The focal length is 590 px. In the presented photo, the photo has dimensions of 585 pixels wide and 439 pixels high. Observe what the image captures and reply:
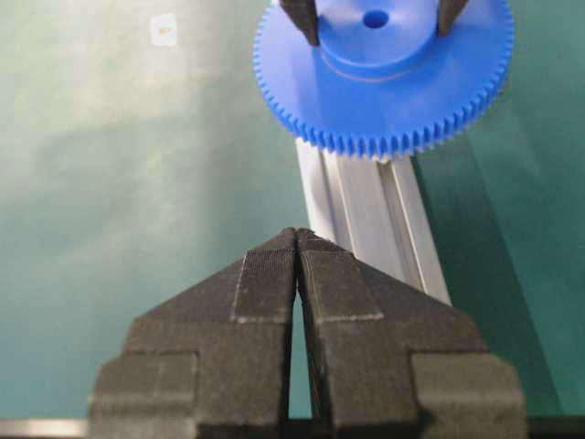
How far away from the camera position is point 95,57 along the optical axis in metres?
0.414

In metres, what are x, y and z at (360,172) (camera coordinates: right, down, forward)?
(0.040, -0.031, 0.330)

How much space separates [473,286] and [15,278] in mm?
250

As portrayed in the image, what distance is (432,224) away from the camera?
1.080ft

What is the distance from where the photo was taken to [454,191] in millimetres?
338

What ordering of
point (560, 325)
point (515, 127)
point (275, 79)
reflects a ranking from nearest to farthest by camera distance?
point (275, 79) → point (560, 325) → point (515, 127)

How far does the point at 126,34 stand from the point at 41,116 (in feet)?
0.283

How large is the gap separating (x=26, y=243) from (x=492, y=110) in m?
0.289

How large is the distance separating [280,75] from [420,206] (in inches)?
5.21

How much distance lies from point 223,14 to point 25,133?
6.28 inches

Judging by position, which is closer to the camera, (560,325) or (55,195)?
(560,325)

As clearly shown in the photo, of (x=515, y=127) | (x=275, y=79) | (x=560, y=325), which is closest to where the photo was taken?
(x=275, y=79)

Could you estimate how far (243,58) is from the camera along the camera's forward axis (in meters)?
0.401

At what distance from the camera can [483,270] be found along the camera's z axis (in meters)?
0.314

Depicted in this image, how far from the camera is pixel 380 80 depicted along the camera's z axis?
206 millimetres

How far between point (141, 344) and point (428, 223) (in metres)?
0.243

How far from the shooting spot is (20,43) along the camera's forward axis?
0.427 meters

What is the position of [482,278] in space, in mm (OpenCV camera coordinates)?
(101, 26, 311)

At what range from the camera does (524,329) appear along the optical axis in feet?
0.973

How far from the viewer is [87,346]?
0.310m

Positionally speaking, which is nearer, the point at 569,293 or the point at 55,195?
the point at 569,293

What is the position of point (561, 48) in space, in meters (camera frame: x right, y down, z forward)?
(0.177, -0.117, 0.385)
